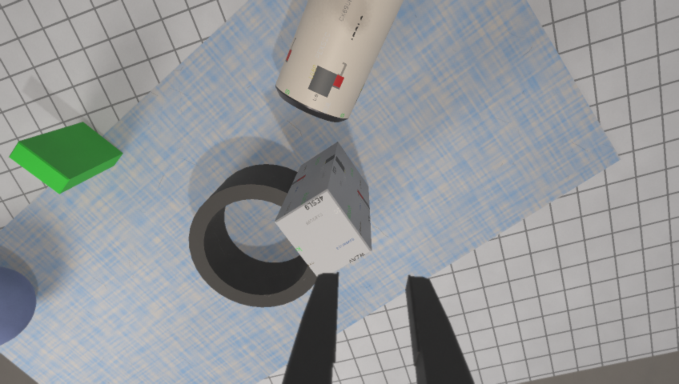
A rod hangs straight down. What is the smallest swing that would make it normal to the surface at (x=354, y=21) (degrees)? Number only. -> 11
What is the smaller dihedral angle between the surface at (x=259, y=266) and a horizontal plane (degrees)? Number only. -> 90
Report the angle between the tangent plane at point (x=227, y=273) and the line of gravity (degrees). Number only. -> 0
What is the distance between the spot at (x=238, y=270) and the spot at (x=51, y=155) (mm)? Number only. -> 148
